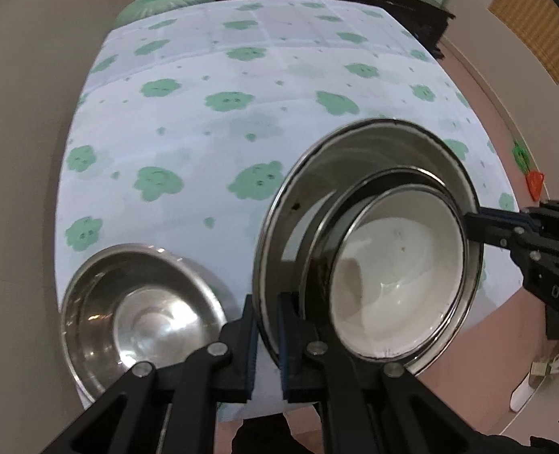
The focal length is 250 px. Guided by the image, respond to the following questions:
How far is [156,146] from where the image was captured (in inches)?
11.19

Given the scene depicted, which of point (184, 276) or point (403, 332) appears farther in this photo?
point (184, 276)

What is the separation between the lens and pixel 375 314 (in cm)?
15.4

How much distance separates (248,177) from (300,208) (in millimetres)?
175

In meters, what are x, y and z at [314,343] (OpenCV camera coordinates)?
(0.013, 0.041, 0.081)

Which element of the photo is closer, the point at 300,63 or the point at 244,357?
the point at 244,357

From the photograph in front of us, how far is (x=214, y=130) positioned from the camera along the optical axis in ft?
0.971

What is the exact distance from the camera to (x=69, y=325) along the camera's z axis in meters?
0.163

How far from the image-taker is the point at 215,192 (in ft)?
0.899

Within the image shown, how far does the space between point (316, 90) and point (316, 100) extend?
23 mm

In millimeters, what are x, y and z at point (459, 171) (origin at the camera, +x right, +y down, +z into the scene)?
(118, -37, 127)

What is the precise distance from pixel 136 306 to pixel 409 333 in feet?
0.844

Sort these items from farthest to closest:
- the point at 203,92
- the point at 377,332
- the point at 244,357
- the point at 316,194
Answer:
the point at 203,92 → the point at 377,332 → the point at 316,194 → the point at 244,357

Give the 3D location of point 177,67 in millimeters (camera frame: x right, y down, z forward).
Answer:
(-168, -275, 330)

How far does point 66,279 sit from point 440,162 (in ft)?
1.318

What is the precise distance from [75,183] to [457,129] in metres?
0.642

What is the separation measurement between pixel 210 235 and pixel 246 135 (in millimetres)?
136

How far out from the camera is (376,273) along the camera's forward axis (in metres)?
0.156

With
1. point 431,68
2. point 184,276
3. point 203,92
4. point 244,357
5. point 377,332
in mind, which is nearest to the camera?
point 244,357

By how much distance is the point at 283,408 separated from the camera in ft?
0.666

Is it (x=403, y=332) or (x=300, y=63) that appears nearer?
(x=403, y=332)

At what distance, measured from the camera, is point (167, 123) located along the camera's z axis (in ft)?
0.966

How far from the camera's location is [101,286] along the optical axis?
0.196m
